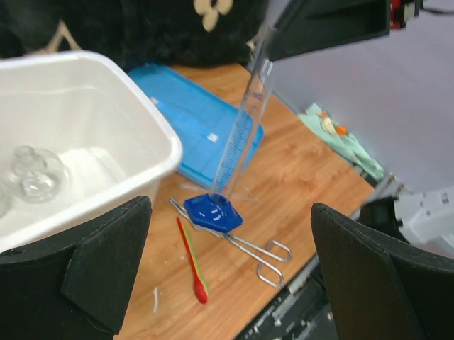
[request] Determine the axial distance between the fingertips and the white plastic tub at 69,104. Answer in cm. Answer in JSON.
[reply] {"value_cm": 25.9}
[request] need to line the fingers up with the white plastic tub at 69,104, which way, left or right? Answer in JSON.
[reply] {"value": "left"}
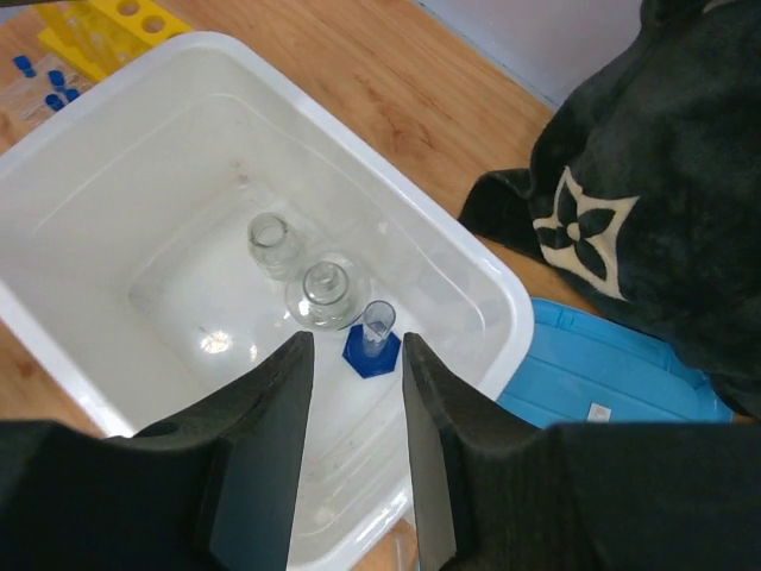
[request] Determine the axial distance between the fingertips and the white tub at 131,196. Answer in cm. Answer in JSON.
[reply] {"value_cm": 21.9}
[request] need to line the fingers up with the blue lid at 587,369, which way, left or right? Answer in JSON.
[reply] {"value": "right"}
